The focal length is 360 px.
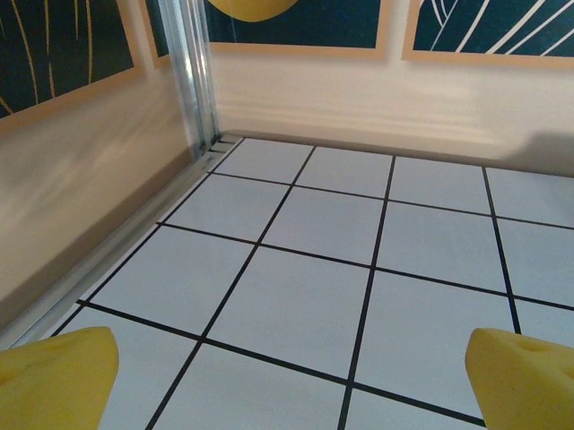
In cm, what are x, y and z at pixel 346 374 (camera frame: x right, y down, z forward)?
(3.7, 9.5, 21.3)

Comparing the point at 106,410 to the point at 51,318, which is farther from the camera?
the point at 51,318

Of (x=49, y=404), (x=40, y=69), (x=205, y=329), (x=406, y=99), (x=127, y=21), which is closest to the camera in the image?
(x=49, y=404)

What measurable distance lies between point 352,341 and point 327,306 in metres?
0.03

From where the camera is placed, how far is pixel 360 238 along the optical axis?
313mm

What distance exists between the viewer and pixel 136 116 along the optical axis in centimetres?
41.3

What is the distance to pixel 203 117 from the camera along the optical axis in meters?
0.51

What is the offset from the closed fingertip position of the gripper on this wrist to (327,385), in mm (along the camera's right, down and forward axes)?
(24, 65, 114)

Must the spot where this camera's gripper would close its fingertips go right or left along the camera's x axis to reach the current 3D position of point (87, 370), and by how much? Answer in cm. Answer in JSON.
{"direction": "left", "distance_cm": 4.8}

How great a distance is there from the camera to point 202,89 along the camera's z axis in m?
0.49

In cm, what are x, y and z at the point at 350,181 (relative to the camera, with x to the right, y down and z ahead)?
(7.1, -3.9, 38.9)

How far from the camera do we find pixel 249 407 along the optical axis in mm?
199

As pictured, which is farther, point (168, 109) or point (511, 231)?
point (168, 109)

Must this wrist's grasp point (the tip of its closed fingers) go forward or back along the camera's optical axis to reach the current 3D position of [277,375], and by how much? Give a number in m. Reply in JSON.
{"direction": "forward", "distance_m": 0.120}

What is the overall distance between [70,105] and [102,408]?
1.063 ft

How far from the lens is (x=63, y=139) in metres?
0.33

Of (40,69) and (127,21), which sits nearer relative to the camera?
(40,69)

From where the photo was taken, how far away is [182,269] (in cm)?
28.9

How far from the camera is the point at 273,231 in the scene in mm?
325

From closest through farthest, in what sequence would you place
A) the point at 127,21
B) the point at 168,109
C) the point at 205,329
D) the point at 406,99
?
the point at 205,329, the point at 127,21, the point at 406,99, the point at 168,109

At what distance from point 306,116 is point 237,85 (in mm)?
105

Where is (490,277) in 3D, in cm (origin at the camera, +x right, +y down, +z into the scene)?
(15.8, 4.7, 27.2)

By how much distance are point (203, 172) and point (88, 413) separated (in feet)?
1.16

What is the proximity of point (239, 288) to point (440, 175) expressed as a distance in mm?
261

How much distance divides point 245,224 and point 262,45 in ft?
0.82

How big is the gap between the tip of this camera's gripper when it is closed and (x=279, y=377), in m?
0.14

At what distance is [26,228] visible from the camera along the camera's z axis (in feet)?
1.01
